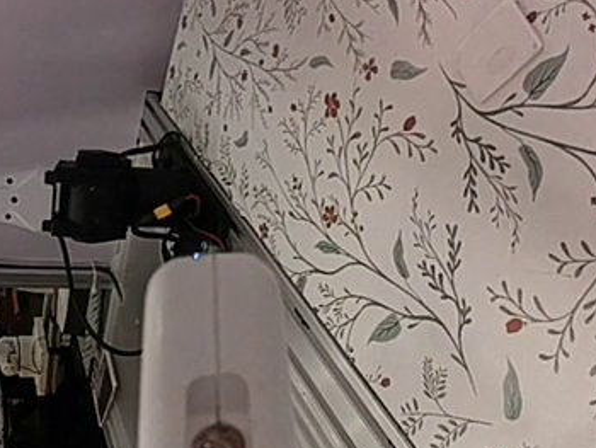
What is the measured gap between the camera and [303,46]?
434mm

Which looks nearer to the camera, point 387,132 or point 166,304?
point 166,304

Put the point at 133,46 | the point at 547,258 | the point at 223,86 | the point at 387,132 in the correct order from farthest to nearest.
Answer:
the point at 133,46, the point at 223,86, the point at 387,132, the point at 547,258

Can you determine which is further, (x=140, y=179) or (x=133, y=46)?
(x=133, y=46)

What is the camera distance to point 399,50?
0.343m

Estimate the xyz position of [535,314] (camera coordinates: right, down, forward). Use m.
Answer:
(0.113, 0.043, 0.260)

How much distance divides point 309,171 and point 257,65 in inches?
4.98

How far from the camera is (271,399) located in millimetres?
60

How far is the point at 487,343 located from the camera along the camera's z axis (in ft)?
0.933

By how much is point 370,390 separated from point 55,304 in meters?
1.053

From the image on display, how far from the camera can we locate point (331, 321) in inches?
15.68

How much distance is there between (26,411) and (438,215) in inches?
161.58

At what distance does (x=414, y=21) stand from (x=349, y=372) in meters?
0.225

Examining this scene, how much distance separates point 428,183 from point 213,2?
1.199 feet

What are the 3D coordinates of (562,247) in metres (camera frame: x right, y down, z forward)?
(0.121, 0.012, 0.249)

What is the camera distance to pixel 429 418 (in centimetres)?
31.5

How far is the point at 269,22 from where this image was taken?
47.8cm

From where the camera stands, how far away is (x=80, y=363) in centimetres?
115.5

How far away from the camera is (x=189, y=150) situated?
2.038ft

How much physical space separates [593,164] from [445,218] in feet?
0.312

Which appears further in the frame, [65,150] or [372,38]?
[65,150]

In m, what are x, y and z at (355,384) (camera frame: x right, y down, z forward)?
(0.039, 0.105, 0.374)

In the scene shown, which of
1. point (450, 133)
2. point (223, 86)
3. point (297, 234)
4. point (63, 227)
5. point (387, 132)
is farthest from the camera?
point (223, 86)
